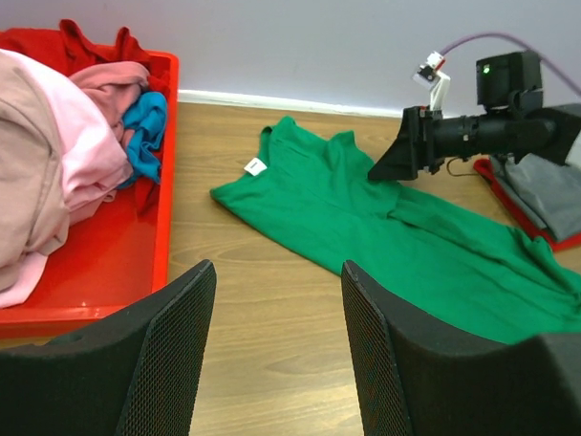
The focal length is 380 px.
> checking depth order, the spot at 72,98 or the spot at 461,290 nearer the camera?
spot at 72,98
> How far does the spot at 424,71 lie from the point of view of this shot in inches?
20.7
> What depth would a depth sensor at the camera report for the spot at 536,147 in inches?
17.0
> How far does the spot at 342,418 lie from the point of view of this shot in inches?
15.5
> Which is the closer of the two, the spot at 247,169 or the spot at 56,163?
spot at 56,163
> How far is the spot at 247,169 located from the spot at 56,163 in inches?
9.9
